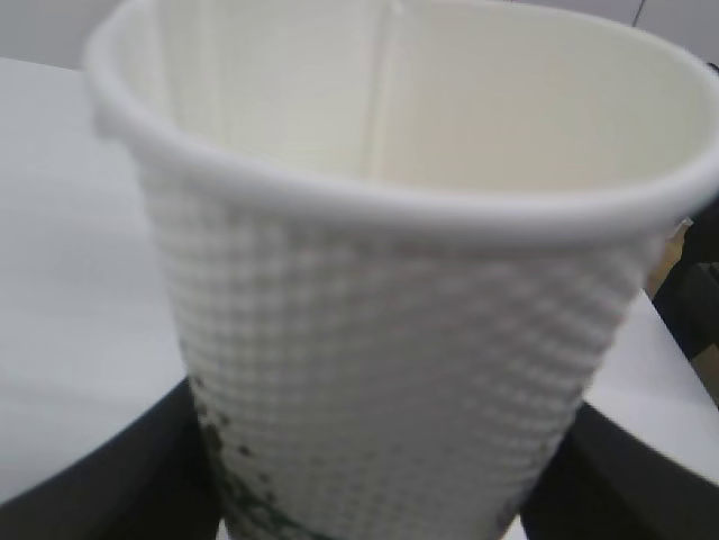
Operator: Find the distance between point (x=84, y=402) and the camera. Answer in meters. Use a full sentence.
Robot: Along the camera's viewing axis, point (x=84, y=402) is 0.209 meters out.
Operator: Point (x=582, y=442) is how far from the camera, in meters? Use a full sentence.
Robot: The z-distance from the camera to point (x=582, y=442) is 0.072 meters.
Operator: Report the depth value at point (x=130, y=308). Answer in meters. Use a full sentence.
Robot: The camera is separated from point (x=130, y=308) by 0.257 meters.
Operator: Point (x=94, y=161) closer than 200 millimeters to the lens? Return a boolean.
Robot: false
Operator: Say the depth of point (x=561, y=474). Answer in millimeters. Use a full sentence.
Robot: Along the camera's viewing axis, point (x=561, y=474) is 75 millimeters out.
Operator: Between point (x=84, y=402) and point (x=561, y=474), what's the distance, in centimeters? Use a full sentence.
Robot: distance from point (x=84, y=402) to point (x=561, y=474) is roughly 18.9 centimeters
